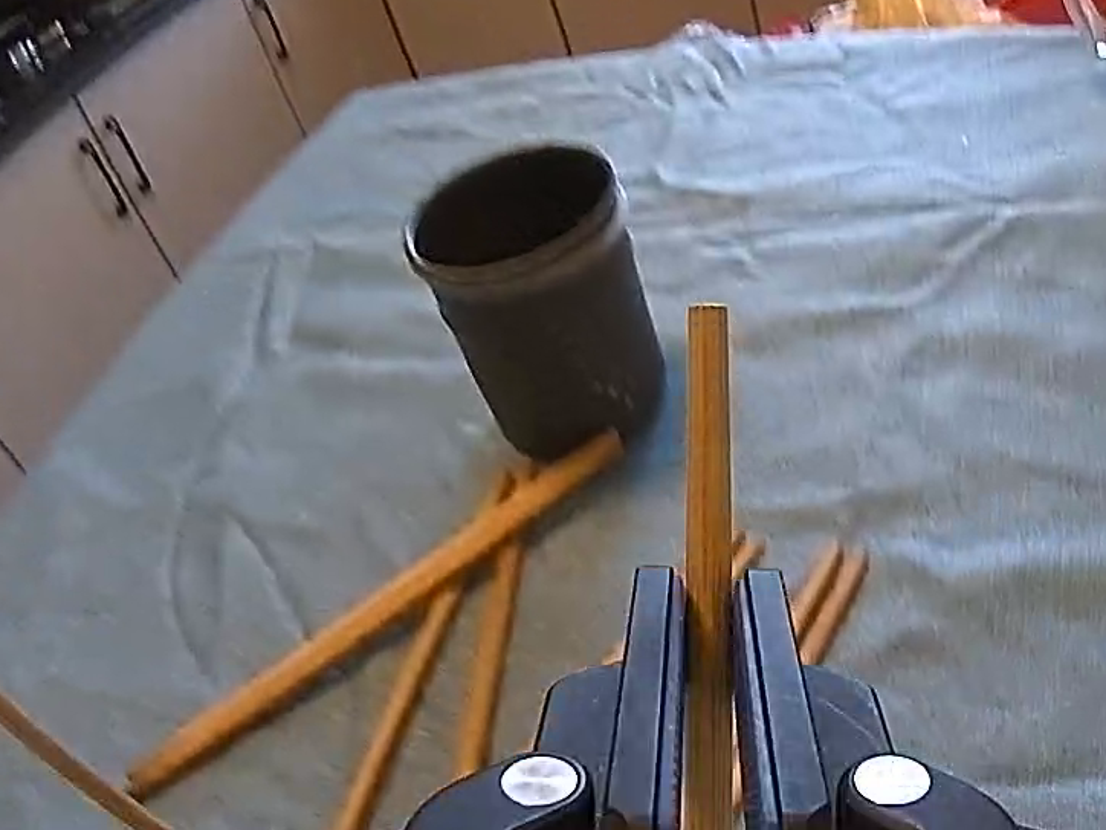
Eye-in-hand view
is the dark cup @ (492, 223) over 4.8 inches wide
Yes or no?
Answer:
No.
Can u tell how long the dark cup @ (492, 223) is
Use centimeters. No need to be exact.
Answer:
~12 centimeters.
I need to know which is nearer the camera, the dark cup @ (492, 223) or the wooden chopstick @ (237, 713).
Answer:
The wooden chopstick.
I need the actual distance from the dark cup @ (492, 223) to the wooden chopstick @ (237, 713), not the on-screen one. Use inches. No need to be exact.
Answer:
~8 inches.
